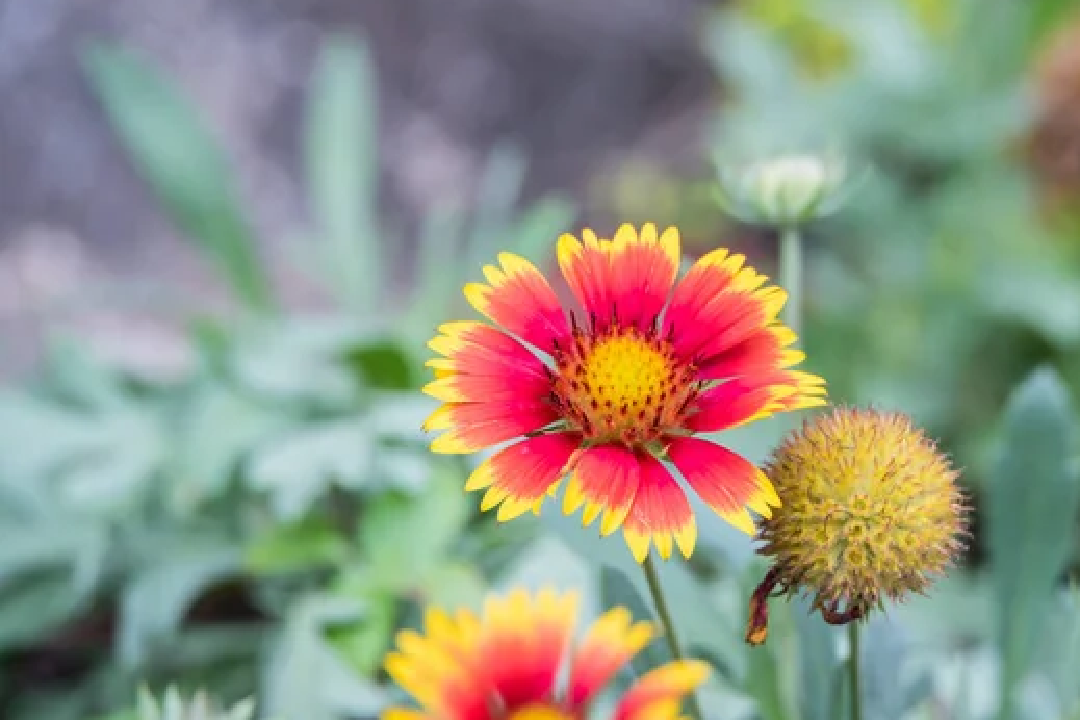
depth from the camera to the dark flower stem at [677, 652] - 13 in.
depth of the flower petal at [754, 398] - 12 in.
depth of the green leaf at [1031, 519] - 16 in.
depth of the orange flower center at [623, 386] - 12 in.
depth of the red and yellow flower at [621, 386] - 12 in.
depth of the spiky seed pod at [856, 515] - 12 in.
